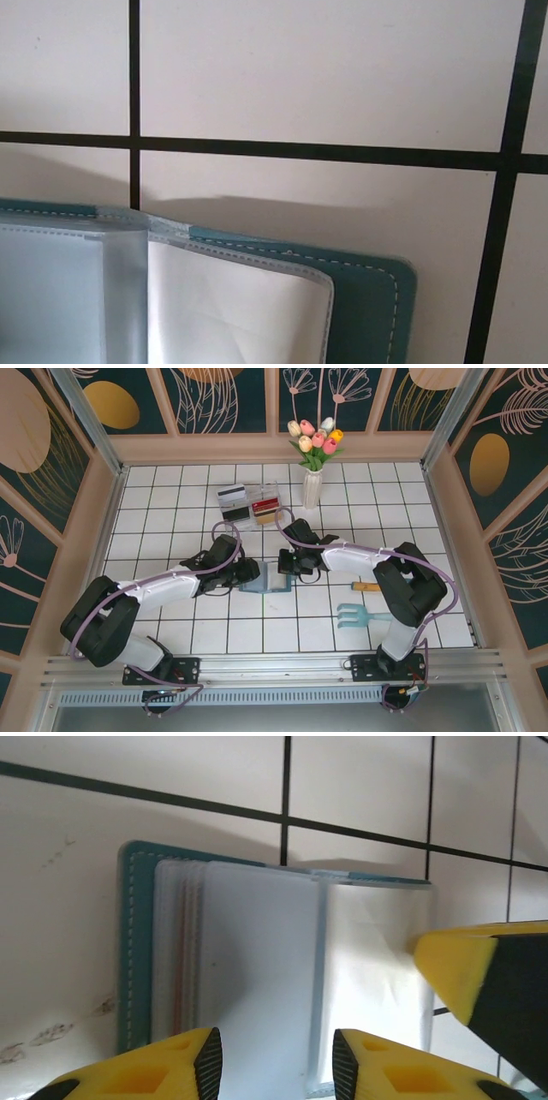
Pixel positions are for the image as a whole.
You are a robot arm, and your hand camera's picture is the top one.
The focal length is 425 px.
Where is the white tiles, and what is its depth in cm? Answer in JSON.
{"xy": [321, 59], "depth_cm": 10.1}
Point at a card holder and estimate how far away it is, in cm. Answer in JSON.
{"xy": [171, 338], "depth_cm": 11.6}
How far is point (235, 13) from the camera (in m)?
0.11
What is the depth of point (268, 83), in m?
0.11
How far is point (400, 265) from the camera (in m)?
0.10
